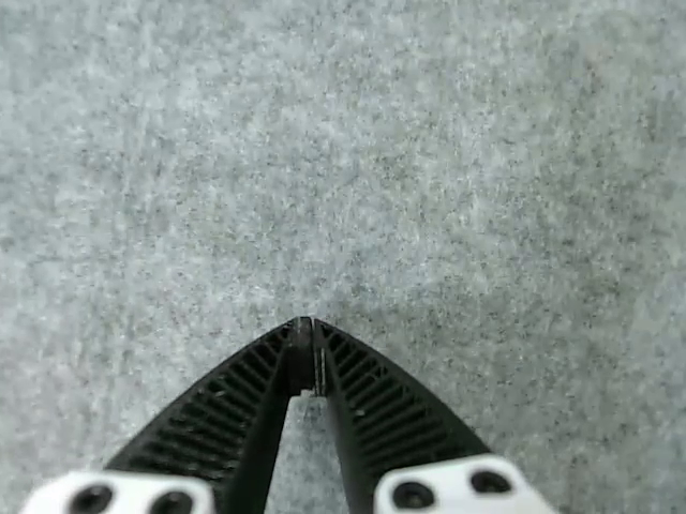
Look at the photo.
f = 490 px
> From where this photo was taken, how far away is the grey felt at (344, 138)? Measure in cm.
15.4
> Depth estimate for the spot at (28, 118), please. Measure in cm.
16.7
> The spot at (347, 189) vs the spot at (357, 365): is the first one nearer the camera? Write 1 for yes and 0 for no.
0
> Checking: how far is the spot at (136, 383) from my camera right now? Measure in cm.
15.5
